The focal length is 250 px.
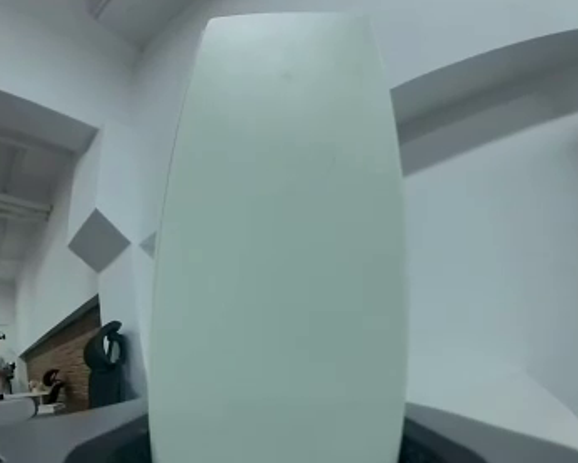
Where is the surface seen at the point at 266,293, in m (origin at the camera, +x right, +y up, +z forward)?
(-0.006, -0.017, 0.067)

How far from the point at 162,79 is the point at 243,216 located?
156.3 cm

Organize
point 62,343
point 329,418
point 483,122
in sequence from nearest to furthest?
point 329,418 → point 483,122 → point 62,343

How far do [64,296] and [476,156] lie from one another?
8.527 ft

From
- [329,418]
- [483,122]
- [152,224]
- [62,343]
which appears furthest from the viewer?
[62,343]

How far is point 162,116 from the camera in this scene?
1.090 metres

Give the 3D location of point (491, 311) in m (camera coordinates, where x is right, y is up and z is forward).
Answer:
(0.495, -0.178, 0.497)

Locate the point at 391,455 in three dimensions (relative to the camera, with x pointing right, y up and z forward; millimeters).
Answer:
(33, -68, 57)

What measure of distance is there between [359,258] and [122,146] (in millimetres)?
1398

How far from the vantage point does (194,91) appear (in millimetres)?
83

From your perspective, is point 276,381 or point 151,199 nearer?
point 276,381

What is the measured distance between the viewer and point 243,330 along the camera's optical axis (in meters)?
0.064

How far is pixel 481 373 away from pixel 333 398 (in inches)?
26.70

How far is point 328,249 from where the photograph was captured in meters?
0.071

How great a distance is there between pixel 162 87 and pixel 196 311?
149.9cm

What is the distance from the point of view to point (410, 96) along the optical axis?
1.986 feet

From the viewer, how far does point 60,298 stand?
161.9 cm

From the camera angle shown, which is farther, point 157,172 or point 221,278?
point 157,172

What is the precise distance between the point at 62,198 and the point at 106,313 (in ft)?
6.492

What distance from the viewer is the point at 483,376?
0.463 m

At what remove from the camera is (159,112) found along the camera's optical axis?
1.118 m

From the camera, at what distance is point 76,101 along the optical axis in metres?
1.019
